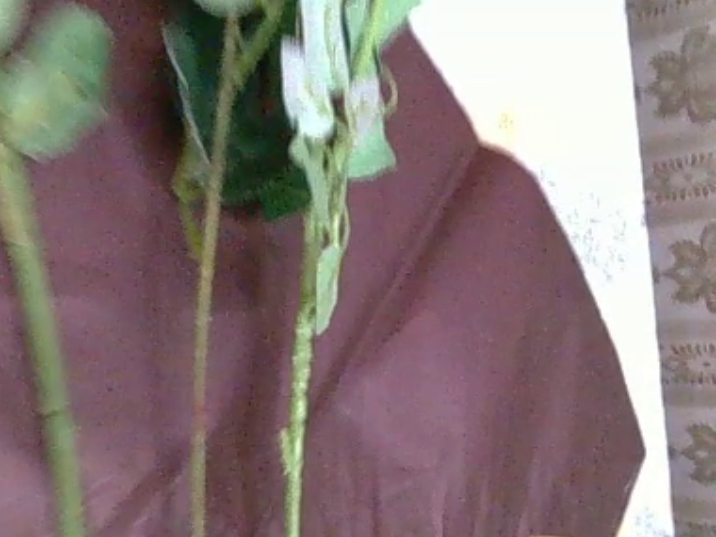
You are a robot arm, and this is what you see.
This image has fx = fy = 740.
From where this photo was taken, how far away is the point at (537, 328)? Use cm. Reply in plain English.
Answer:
In this image, the depth of the point at (537, 328) is roughly 37.4 cm.
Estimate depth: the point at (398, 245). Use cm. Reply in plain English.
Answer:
The point at (398, 245) sits 31.3 cm from the camera.
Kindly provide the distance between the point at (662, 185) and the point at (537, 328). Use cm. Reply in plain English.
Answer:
A straight line from the point at (662, 185) to the point at (537, 328) would be 26.3 cm long.
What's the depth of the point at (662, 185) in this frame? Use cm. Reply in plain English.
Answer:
Looking through the camera, the point at (662, 185) is about 57.5 cm away.
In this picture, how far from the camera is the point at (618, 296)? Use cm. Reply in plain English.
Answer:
Seen from the camera, the point at (618, 296) lies at a depth of 47.4 cm.
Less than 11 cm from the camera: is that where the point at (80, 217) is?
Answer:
no
